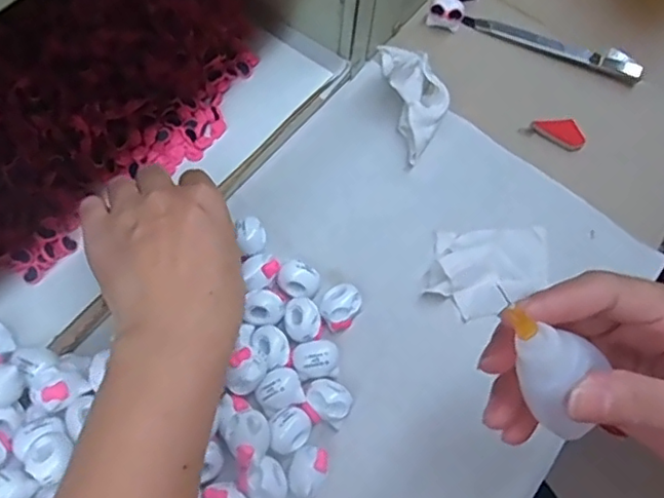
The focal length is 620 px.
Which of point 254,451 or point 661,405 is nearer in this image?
point 661,405

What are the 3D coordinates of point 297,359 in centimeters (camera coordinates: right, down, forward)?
(-1.9, 6.1, 34.5)

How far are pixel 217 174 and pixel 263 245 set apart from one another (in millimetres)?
56

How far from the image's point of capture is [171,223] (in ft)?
0.93

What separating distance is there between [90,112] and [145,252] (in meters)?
0.14

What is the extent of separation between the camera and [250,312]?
353mm

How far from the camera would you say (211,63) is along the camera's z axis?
1.315ft

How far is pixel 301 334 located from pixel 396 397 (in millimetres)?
66

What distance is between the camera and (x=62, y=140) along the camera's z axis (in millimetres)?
371

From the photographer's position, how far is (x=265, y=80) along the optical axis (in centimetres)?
41.5

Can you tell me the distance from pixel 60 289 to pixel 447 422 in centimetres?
23.1

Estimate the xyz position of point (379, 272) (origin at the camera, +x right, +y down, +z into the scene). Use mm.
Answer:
(29, 15, 385)

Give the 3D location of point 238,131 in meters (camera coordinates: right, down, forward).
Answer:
(-0.060, -0.075, 0.398)

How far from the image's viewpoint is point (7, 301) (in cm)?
34.1

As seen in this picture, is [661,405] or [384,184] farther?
[384,184]

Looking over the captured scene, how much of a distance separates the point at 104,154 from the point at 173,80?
0.07 meters

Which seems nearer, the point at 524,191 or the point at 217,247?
the point at 217,247

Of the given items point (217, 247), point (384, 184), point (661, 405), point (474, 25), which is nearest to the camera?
point (661, 405)

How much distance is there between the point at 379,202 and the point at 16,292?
22.2 cm

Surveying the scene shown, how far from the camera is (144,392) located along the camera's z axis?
235 millimetres

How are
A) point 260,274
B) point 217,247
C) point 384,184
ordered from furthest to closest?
point 384,184 → point 260,274 → point 217,247

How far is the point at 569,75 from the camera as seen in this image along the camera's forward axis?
0.46 m

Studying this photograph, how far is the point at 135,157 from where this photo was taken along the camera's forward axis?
0.38m
